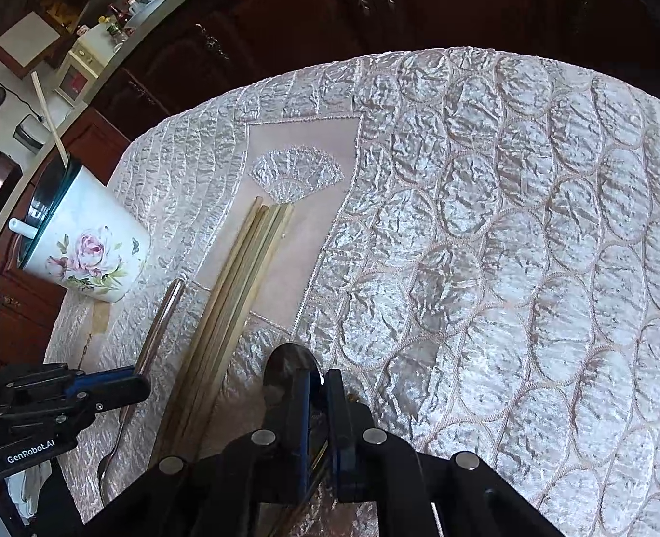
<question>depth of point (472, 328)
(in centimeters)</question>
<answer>about 11 cm</answer>
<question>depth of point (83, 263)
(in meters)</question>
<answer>about 0.20 m</answer>
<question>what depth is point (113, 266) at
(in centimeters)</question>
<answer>about 23 cm</answer>
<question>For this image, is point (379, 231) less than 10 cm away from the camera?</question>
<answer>no</answer>
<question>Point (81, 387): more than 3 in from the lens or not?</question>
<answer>yes</answer>
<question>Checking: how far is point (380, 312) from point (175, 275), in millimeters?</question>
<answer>about 167 mm</answer>
